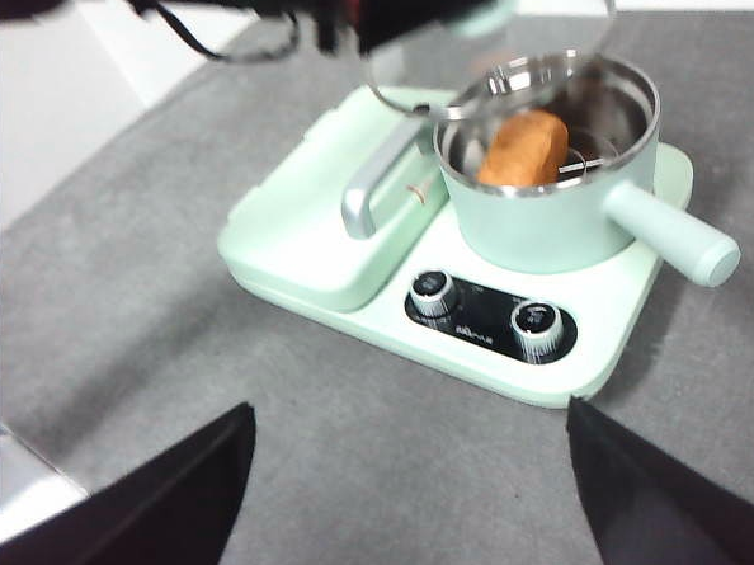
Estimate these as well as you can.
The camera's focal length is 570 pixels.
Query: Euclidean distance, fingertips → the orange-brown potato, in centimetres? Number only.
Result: 30.8
